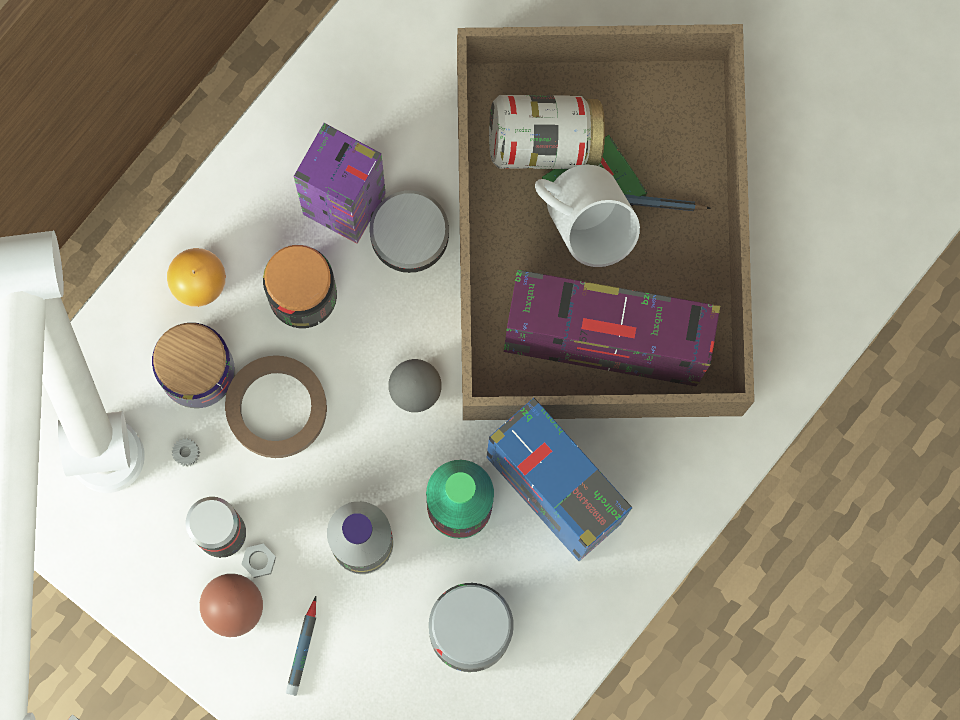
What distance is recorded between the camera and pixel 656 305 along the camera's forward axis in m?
2.91

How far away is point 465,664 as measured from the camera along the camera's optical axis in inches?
114.11

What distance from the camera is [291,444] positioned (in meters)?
3.03

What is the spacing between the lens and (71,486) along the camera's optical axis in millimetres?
3049

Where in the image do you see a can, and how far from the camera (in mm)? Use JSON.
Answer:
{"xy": [409, 231], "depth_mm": 3058}

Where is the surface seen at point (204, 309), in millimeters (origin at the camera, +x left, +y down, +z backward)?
(296, -54, -3079)

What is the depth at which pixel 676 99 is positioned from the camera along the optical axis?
10.219 feet

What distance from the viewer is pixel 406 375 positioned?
301.6cm

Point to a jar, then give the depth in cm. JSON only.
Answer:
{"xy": [193, 365], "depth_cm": 296.9}

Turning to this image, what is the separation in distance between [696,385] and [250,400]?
477mm

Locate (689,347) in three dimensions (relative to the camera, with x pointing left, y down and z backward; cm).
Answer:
(-21.3, -1.3, -290.6)

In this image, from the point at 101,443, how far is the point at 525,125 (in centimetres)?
55.1

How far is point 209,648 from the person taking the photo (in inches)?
119.15

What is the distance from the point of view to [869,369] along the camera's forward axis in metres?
3.69

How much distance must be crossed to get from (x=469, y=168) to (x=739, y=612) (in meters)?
0.83

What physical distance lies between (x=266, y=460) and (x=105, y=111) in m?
0.59
